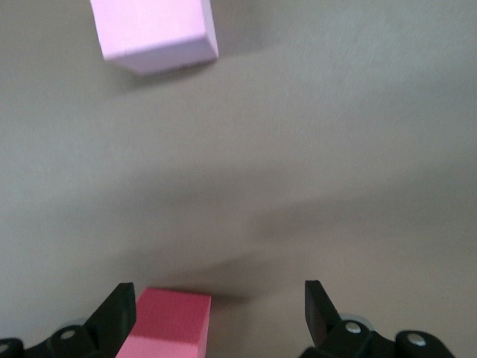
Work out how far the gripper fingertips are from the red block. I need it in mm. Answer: 82
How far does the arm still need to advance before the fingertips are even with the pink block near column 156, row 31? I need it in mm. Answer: 14
